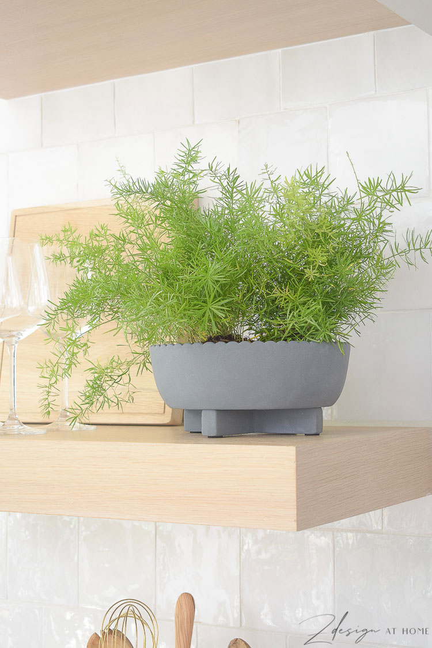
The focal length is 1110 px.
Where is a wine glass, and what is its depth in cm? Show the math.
Pixel: (57, 292)
Opposite edges: (55, 247), (68, 429)
Size in pixels = √((68 − 55)² + (429 − 247)²) = 182 px
Real size ≈ 24.6 cm
Depth = focal length × real size ÷ size in pixels = 1110 × 24.6 ÷ 182 = 150.0 cm
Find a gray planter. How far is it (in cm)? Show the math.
Pixel: (251, 384)
Opposite edges: (156, 384), (343, 386)
Size in pixels = √((343 − 156)² + (386 − 384)²) = 187 px
Real size ≈ 21.9 cm
Depth = focal length × real size ÷ size in pixels = 1110 × 21.9 ÷ 187 = 130.0 cm
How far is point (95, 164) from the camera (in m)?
1.837
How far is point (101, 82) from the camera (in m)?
1.839
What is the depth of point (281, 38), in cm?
163.8
